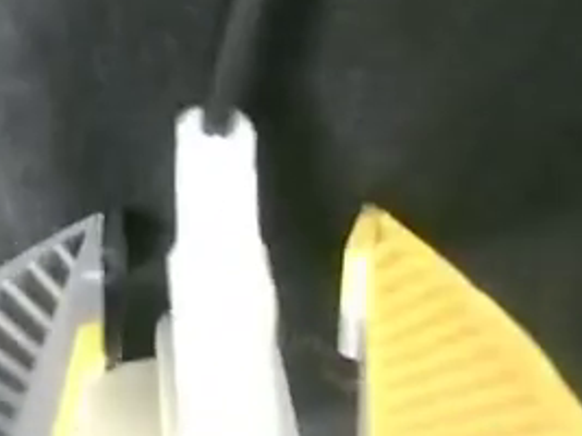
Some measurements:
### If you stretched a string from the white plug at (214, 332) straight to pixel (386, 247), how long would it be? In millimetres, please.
22 millimetres

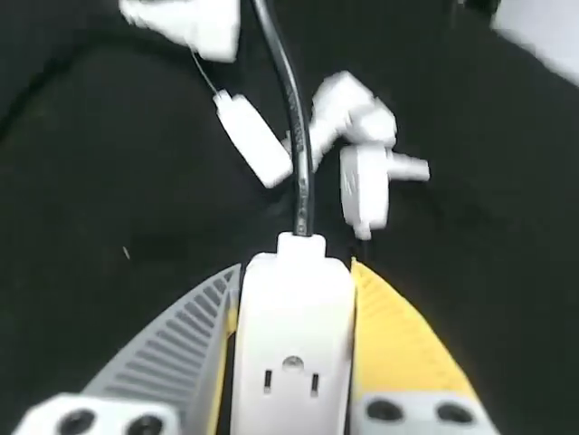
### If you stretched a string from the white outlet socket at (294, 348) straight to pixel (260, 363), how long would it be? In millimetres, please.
11 millimetres

